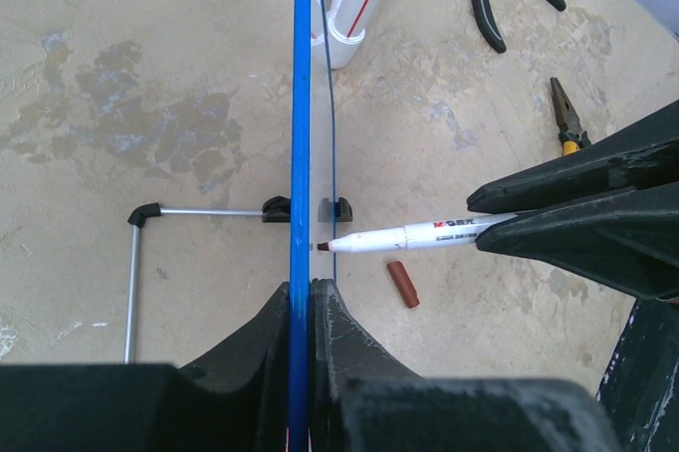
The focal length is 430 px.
Compute the distance from the fingertips to the marker at x=450, y=232. In cm, please. Roughly is fine. Answer: 5 centimeters
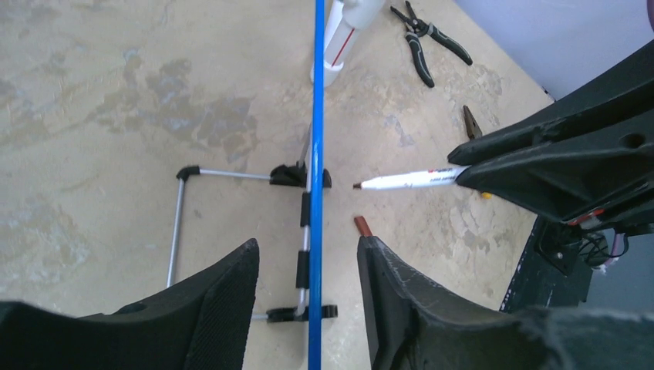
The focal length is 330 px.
Compute the distance from the fingertips to the marker at x=434, y=177. In cm, please. Roughly is fine. Answer: 8 centimeters
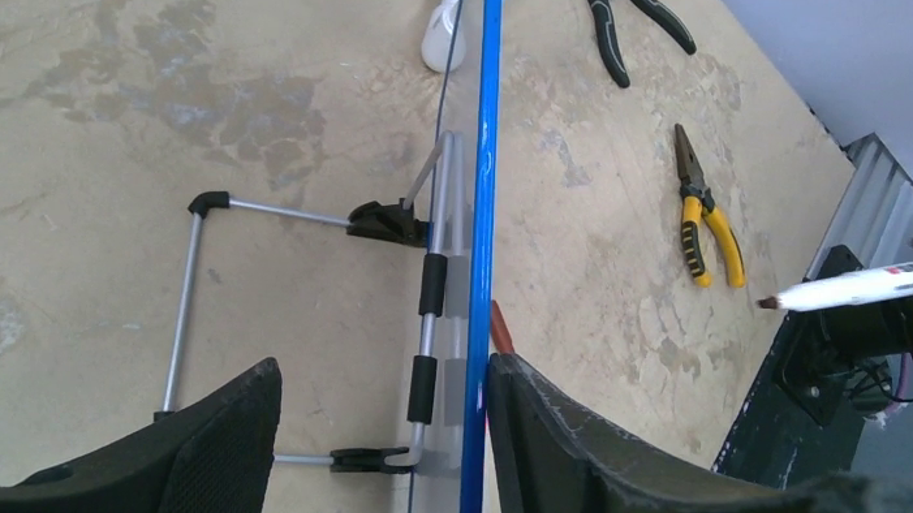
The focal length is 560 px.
Compute the distance from the fingertips to the marker at x=911, y=279. In cm, please. Roughly is fine. Answer: 15 centimeters
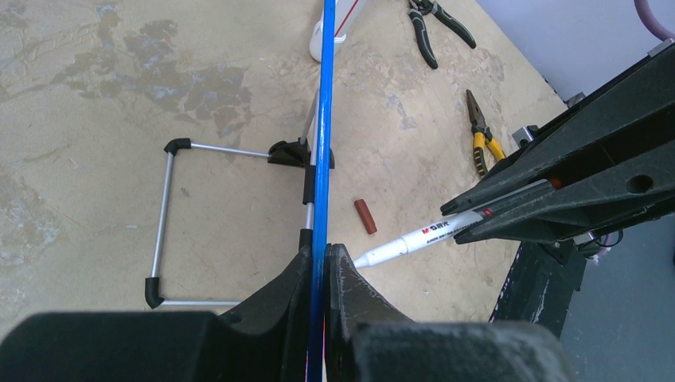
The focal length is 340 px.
Compute the distance from the fingertips to the marker at x=437, y=232. In cm, please. Roughly is fine. Answer: 6 centimeters
